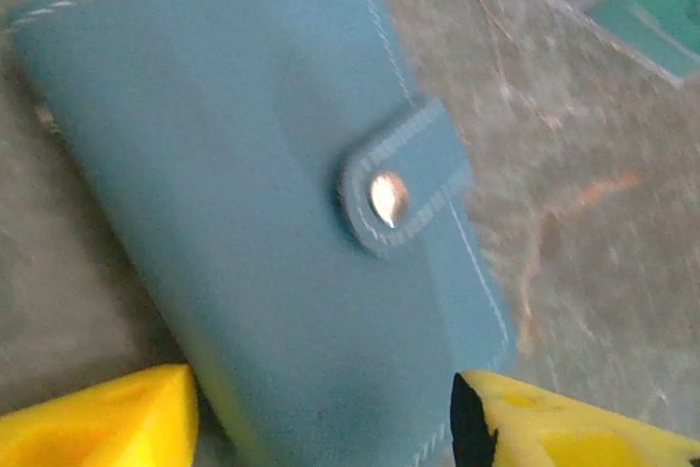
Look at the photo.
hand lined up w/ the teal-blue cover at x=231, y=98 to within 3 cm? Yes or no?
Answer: no
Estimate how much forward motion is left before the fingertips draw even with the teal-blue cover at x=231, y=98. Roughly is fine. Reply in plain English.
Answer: In the pointing direction, the distance still to close between the jaws and the teal-blue cover at x=231, y=98 is 2 cm.
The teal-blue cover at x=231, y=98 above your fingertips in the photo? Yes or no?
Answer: Yes.
